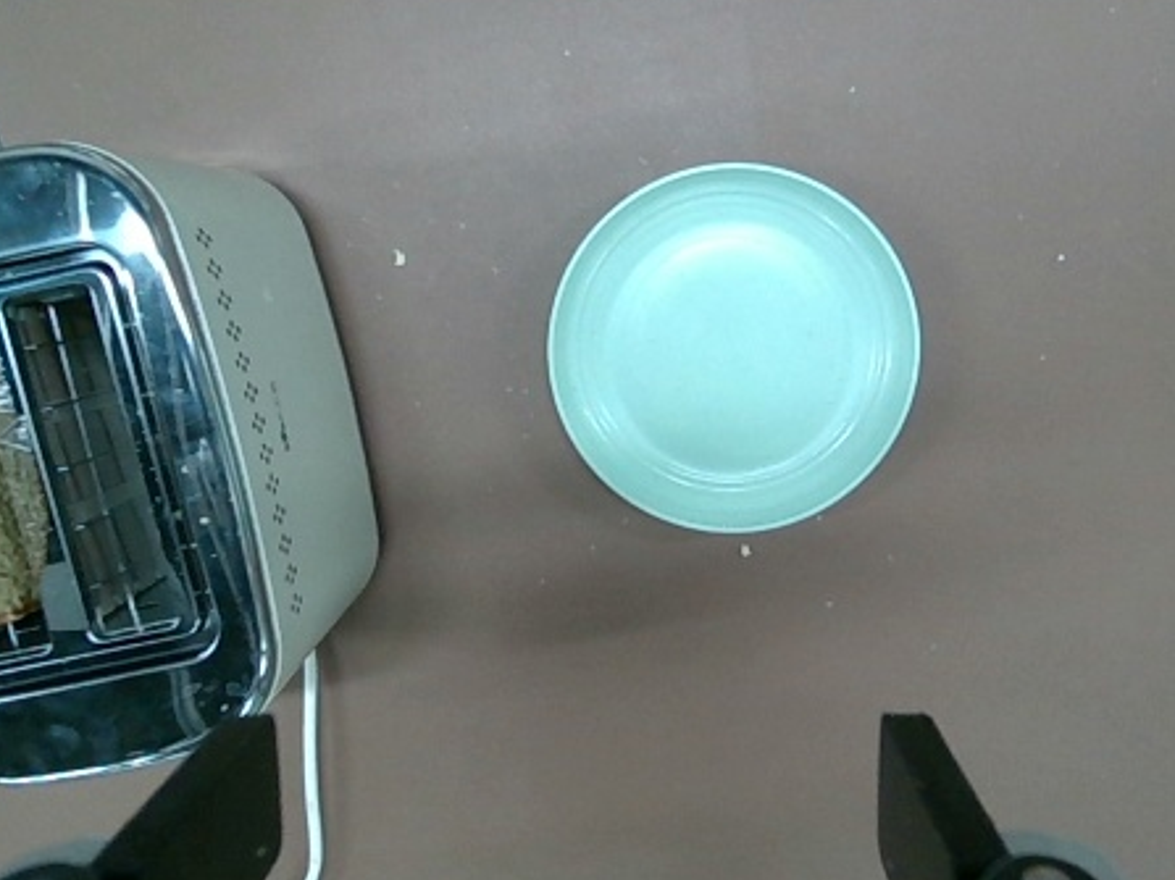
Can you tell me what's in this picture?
A mint-green plate sits on a brownish surface scattered with crumbs, next to a beige and chrome toaster with bread in one slot, while two dark gripper fingers show at the bottom.
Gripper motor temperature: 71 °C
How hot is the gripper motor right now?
The gripper motor is at 71 °C.
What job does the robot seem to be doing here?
Probably making or serving toast
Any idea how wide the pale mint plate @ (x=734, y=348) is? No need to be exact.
199 millimetres
